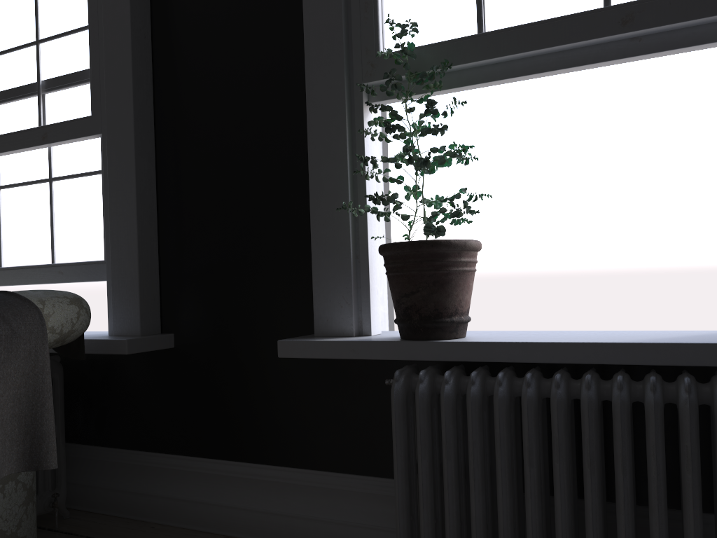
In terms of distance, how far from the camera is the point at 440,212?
7.05 feet

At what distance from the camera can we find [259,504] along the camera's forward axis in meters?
2.76

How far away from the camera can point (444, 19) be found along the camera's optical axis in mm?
2311

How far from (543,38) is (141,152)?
187 cm

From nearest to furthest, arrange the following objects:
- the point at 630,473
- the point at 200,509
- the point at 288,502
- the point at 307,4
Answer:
the point at 630,473 → the point at 307,4 → the point at 288,502 → the point at 200,509

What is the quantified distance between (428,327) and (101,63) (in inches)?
84.2

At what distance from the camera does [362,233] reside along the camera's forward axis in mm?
2436

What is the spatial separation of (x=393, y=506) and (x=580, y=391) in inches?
38.1

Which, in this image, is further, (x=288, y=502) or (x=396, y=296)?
(x=288, y=502)

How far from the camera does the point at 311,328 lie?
2665 millimetres

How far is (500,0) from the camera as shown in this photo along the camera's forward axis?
7.29 ft

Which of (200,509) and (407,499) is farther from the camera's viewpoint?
(200,509)

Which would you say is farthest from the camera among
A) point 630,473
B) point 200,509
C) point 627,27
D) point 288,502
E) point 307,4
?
point 200,509

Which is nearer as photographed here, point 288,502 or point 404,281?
point 404,281

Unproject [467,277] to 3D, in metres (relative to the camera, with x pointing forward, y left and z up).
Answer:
(2.15, -0.38, 0.02)

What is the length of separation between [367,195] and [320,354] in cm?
63

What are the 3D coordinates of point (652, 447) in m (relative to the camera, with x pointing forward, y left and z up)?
(1.74, -0.83, -0.47)

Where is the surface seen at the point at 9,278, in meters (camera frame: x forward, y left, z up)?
(3.42, 1.93, 0.02)

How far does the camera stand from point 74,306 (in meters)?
2.17

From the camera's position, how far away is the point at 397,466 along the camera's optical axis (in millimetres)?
2076

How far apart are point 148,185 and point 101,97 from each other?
20.0 inches

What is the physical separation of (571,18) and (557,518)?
162 cm

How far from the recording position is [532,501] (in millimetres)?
1888
